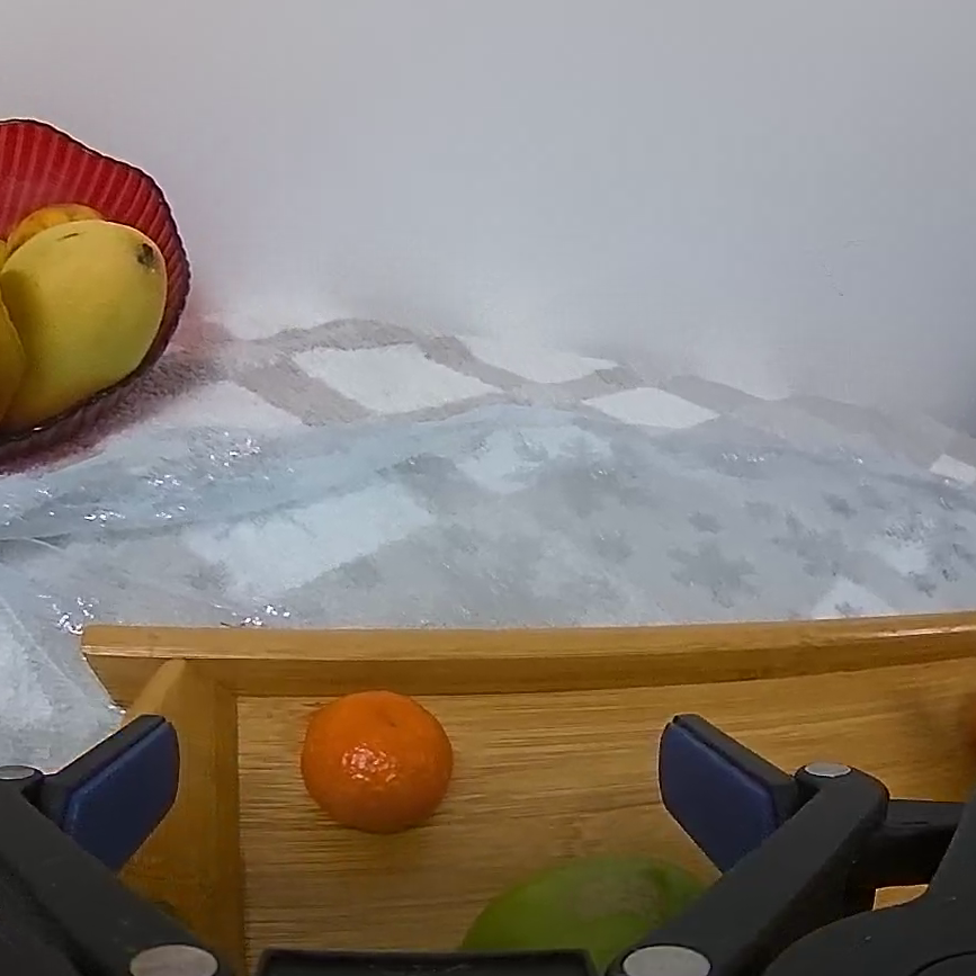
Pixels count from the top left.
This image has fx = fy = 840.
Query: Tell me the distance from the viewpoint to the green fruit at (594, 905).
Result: 13.6 cm.
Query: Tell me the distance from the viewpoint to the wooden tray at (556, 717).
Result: 24.4 cm.
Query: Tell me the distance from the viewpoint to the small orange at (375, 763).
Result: 19.2 cm.
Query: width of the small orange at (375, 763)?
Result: 3.7 cm.
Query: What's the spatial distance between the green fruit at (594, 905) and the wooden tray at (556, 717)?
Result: 10.9 cm.
